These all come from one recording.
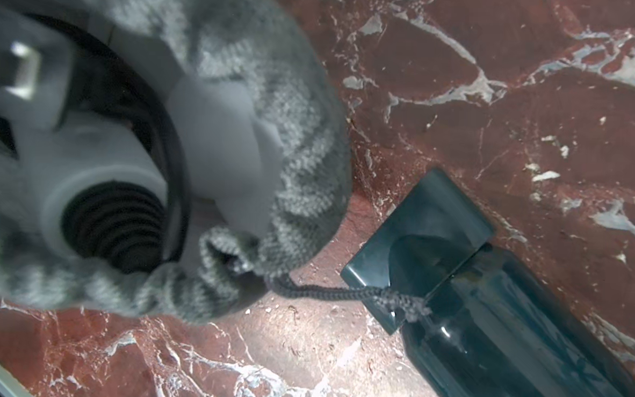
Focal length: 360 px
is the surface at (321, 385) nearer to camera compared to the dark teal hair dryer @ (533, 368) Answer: no
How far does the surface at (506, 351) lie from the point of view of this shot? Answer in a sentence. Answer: The surface at (506, 351) sits 4.7 inches from the camera.
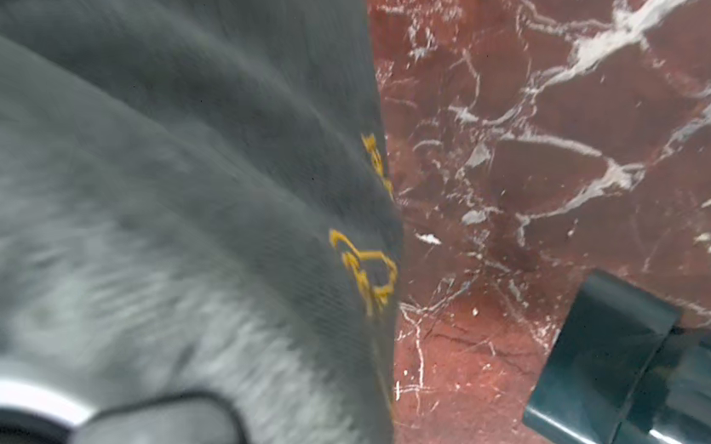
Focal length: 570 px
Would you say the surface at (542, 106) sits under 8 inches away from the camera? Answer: no
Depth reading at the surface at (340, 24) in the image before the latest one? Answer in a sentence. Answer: From the lens, the surface at (340, 24) in the image before the latest one is about 9.0 inches away.
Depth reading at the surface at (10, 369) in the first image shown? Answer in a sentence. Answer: From the lens, the surface at (10, 369) in the first image shown is about 12.9 inches away.
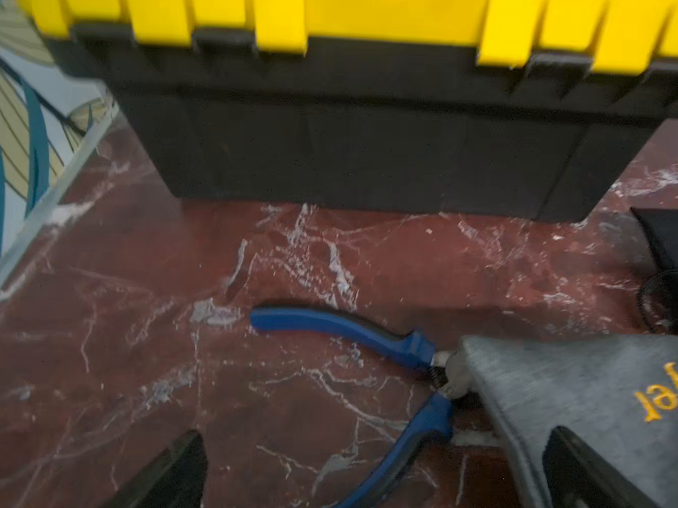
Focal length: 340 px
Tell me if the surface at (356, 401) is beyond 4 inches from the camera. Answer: yes
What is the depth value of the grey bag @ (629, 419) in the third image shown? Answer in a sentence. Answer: The camera depth at the grey bag @ (629, 419) in the third image shown is 4.5 inches.
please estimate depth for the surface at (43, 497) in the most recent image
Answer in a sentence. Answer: The estimated depth of the surface at (43, 497) in the most recent image from the camera is 7.1 inches.
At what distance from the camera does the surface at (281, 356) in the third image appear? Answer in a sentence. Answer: From where the picture was taken, the surface at (281, 356) in the third image is about 8.4 inches away.
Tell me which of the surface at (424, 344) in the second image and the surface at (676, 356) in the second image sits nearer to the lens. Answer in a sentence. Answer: For the surface at (424, 344) in the second image versus the surface at (676, 356) in the second image, closer to the camera is the surface at (676, 356) in the second image.
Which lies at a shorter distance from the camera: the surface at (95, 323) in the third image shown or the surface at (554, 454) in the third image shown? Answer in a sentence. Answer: Between the surface at (95, 323) in the third image shown and the surface at (554, 454) in the third image shown, the one closer to the camera is the surface at (554, 454) in the third image shown.
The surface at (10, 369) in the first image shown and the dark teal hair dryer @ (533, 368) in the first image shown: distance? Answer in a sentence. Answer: The vector from the surface at (10, 369) in the first image shown to the dark teal hair dryer @ (533, 368) in the first image shown has a length of 15.7 inches.
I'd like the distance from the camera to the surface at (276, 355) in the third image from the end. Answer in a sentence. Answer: Seen from the camera, the surface at (276, 355) in the third image from the end lies at a depth of 8.9 inches.
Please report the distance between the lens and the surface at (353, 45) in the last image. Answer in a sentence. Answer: From the lens, the surface at (353, 45) in the last image is about 6.2 inches away.
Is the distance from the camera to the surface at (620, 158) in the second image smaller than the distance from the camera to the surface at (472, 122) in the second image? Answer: yes
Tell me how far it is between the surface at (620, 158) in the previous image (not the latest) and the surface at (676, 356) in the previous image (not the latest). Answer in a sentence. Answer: Taking depth into account, the surface at (620, 158) in the previous image (not the latest) and the surface at (676, 356) in the previous image (not the latest) are 4.3 inches apart.
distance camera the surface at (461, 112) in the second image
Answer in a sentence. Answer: The photo places the surface at (461, 112) in the second image at a depth of 12.8 inches.
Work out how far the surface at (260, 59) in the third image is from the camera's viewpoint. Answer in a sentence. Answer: The surface at (260, 59) in the third image has a depth from the camera of 6.6 inches.
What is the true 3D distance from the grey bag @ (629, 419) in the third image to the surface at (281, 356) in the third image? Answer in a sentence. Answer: The distance of the grey bag @ (629, 419) in the third image from the surface at (281, 356) in the third image is about 6.7 inches.
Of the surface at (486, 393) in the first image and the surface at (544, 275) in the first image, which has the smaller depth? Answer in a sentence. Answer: Between the surface at (486, 393) in the first image and the surface at (544, 275) in the first image, the lens is nearest to the surface at (486, 393) in the first image.
